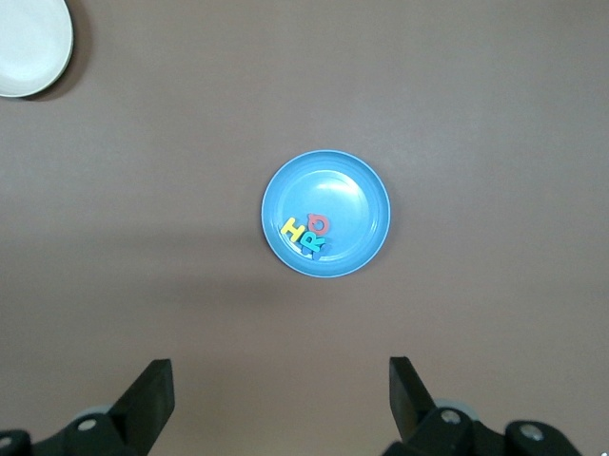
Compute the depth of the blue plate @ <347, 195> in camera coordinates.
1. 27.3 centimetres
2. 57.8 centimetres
2
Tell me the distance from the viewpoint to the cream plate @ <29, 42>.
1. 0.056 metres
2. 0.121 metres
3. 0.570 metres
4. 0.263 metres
3
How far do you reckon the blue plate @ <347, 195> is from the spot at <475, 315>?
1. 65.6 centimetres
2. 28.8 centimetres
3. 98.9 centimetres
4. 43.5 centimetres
2
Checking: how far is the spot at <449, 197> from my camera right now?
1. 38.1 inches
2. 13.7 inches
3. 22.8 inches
3
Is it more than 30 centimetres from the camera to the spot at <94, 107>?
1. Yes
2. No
1
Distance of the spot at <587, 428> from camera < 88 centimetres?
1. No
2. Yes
2
